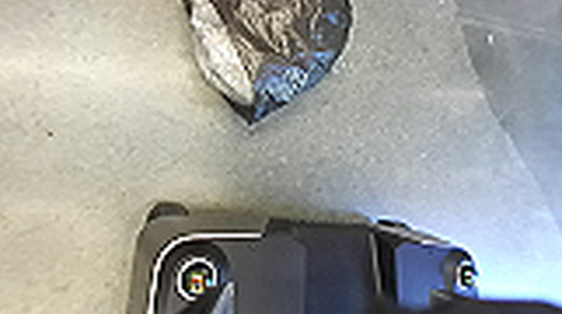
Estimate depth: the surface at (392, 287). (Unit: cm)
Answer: 59.1 cm
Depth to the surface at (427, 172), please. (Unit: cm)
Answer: 105.9 cm
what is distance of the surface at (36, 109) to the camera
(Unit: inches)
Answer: 23.9 in
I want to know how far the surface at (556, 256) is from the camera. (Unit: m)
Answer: 1.364 m
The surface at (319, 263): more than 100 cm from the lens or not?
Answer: no
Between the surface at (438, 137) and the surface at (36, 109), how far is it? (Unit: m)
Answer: 1.121 m
